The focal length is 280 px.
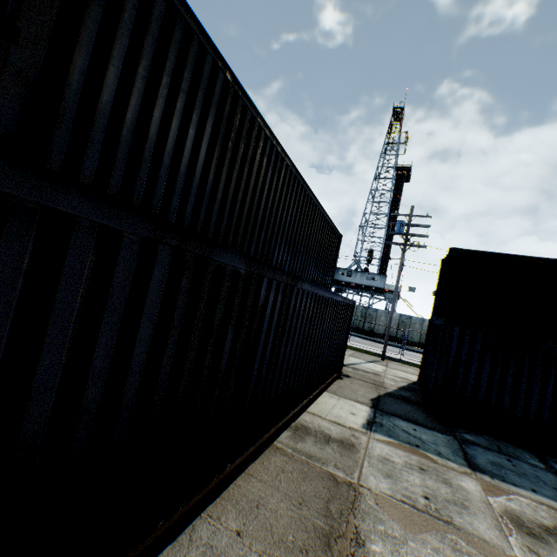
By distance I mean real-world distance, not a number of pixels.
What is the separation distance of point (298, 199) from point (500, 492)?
25.1ft

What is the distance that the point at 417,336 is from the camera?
3119 cm

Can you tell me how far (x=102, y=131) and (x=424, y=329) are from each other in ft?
112

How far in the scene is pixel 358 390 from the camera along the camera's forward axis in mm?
9547

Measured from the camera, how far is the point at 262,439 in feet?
15.1

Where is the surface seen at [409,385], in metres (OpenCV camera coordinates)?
(5.67, 4.61, 12.05)

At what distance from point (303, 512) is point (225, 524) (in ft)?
3.37

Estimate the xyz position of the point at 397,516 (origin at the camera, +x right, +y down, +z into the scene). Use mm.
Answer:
(1637, 3280, 3838)

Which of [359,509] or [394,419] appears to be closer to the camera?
[359,509]

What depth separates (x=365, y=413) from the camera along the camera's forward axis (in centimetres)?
747

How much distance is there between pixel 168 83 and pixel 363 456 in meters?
6.77

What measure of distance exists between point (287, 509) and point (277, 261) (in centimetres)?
514

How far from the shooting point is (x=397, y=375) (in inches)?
533

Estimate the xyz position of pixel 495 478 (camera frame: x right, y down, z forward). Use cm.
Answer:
(430, 395, 551)

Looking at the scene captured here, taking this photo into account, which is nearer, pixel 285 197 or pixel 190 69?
pixel 190 69

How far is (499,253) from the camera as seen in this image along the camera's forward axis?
1071 cm

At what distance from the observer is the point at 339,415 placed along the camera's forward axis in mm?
6969

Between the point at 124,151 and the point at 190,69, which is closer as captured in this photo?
the point at 124,151

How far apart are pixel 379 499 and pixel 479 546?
1.25 metres

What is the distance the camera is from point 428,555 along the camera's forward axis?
3297mm

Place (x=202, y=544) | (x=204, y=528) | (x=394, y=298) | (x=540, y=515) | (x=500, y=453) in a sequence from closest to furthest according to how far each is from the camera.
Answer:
1. (x=202, y=544)
2. (x=204, y=528)
3. (x=540, y=515)
4. (x=500, y=453)
5. (x=394, y=298)

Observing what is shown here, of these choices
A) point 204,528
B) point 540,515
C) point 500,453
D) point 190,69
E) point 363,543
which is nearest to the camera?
point 204,528

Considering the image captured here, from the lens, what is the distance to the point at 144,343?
6.93 feet
